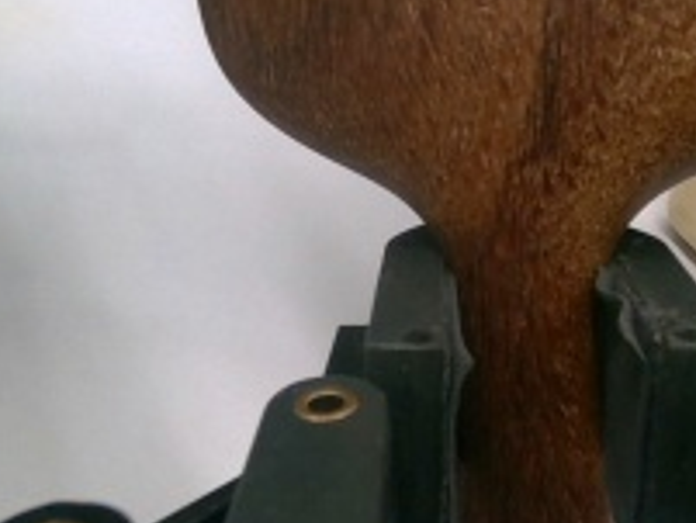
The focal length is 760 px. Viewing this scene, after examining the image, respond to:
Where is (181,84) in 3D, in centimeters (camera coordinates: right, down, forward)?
(-6.9, -7.5, 32.8)

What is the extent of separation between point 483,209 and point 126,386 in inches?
5.69

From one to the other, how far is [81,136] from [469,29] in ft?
0.783

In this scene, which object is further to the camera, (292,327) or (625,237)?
(292,327)

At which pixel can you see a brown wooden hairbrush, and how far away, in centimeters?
(538, 46), 7.8 centimeters

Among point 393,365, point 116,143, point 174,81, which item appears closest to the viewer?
point 393,365

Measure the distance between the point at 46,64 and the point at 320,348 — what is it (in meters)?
0.192

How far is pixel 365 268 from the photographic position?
0.248m

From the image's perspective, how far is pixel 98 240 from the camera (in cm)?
24.6

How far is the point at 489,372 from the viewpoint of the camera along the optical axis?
8.4 centimetres

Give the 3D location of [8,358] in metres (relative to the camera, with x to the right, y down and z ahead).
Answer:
(-0.085, 0.025, 0.207)

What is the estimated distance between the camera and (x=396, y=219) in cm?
26.9

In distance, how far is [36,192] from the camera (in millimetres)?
262

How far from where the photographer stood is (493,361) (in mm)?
84

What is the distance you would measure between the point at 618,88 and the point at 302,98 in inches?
1.37

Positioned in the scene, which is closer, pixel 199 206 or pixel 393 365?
pixel 393 365

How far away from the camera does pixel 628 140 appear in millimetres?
79

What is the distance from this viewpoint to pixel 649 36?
0.076 m
